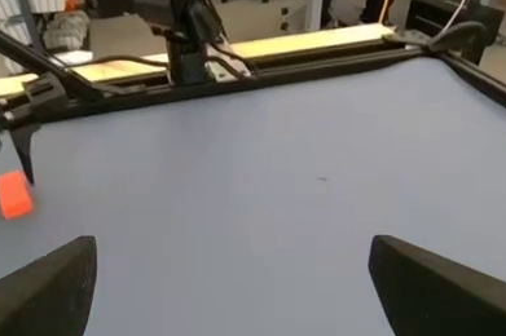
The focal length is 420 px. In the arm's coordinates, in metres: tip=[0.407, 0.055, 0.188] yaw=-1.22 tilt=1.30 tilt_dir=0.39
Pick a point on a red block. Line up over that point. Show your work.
Red block: pixel (12, 194)
Spot straight below the gripper: below the picture
Gap right in the picture ≈ -0.217 m
Gap up in the picture ≈ 0.253 m
Picture right, in the arm's axes = (cos(yaw), sin(yaw)) = (cos(-1.22), sin(-1.22)) = (0.344, -0.939)
Picture up, in the arm's axes = (-sin(yaw), cos(yaw)) = (0.939, 0.344)
Move = gap right × picture right + gap up × picture up = -0.217 × (0.344, -0.939) + 0.253 × (0.939, 0.344) = (0.163, 0.291) m
Goal = tip + move = (0.407, 0.055) + (0.163, 0.291) = (0.570, 0.346) m
Length of the move = √(0.163² + 0.291²) = 0.334 m
Already lined up (within 0.02 m)? 0.334 ≥ 0.02, so no
